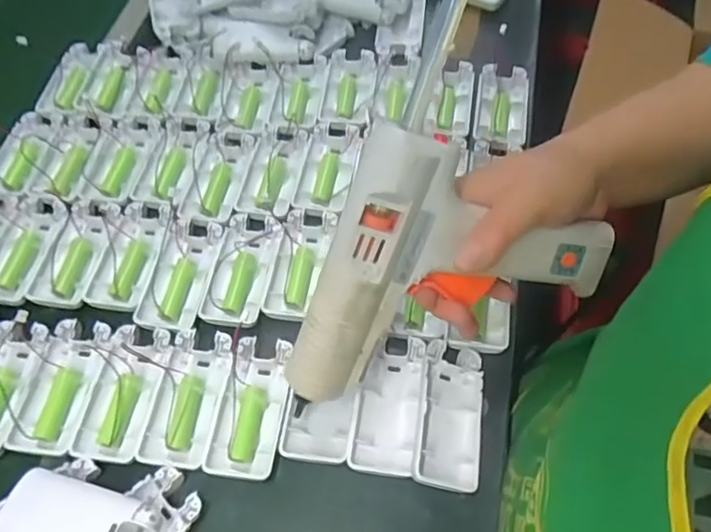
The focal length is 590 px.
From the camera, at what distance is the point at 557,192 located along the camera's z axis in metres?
0.31

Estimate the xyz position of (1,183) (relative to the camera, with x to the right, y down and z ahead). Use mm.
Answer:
(-308, -72, 523)

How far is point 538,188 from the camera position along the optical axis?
1.023 ft

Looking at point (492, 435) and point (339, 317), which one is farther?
point (492, 435)

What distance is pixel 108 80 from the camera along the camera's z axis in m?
0.59

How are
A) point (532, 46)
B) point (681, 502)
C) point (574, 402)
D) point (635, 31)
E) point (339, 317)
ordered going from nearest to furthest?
1. point (681, 502)
2. point (574, 402)
3. point (339, 317)
4. point (532, 46)
5. point (635, 31)

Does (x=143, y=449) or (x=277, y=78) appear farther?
(x=277, y=78)

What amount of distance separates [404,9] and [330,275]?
397mm

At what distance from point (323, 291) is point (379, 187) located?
6.9 cm

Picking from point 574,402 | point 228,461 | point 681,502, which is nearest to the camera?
point 681,502

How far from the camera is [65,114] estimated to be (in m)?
0.56

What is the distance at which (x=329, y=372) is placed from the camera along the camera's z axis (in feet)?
1.15

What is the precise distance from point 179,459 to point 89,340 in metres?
0.12

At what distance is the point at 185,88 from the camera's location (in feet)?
1.84

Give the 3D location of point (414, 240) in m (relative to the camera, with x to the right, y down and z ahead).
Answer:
(0.033, -0.014, 0.325)

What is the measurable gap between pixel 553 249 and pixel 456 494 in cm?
16.4

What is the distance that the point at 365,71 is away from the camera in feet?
1.89

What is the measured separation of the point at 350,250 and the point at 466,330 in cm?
9.9

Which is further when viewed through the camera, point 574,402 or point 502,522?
point 502,522

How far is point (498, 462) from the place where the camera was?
0.38 meters

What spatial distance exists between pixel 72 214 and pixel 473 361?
13.90 inches

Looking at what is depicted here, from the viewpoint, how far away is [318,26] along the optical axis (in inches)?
23.45

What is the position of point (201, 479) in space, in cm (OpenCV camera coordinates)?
(-9.9, 13.8, 38.1)
